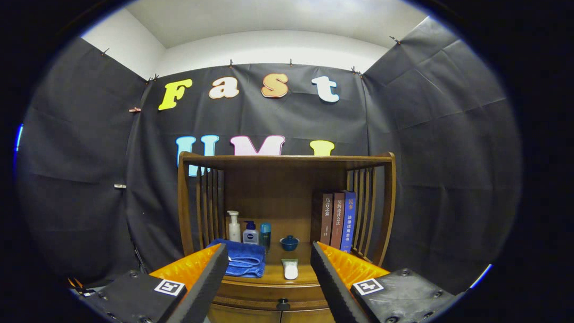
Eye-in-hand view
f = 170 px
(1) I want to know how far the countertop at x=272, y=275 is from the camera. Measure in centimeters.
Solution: 39.4 cm
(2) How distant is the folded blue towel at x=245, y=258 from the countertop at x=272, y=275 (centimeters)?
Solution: 10.1 cm
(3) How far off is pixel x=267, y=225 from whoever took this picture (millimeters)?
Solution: 558 mm
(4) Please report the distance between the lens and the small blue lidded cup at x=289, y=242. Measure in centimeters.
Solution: 58.1 cm
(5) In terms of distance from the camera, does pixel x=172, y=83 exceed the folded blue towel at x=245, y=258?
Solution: yes
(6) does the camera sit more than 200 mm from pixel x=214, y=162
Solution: yes
